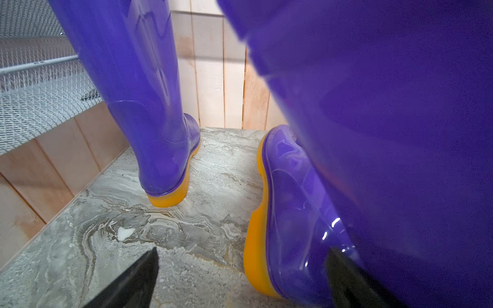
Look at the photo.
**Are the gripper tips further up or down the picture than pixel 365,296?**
up

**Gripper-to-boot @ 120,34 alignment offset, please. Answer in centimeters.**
left by 9.3 centimeters; up by 10.7 centimeters

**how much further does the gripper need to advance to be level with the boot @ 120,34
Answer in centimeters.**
approximately 9.5 centimeters

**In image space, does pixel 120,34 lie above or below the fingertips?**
above

